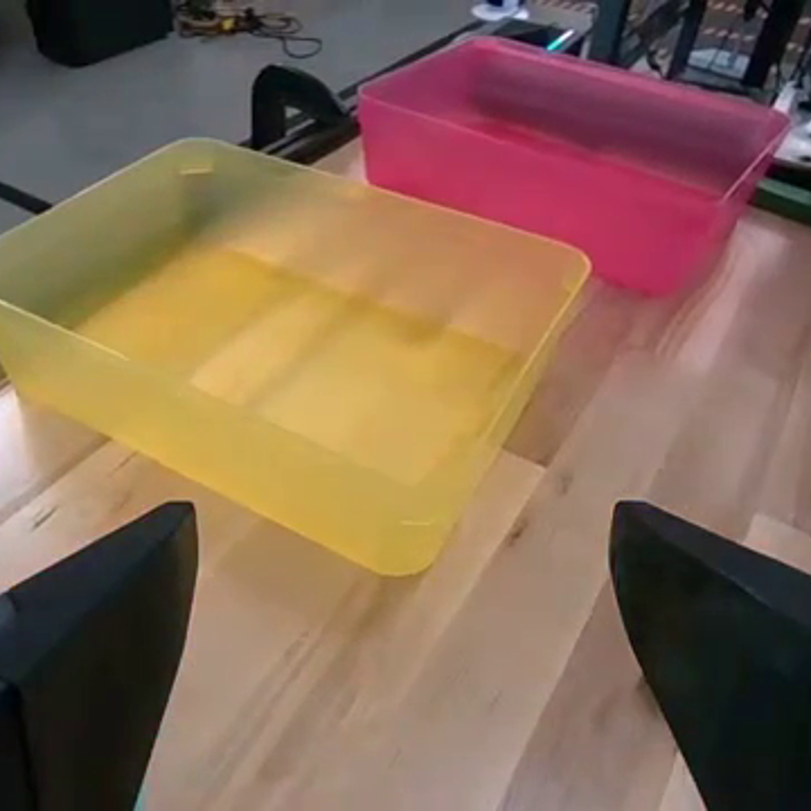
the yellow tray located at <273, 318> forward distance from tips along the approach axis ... 0.316 m.
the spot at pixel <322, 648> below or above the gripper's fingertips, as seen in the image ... Below.
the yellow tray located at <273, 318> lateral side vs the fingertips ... Left.
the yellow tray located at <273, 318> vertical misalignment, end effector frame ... 0.037 m down.
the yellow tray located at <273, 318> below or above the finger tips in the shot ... Above.
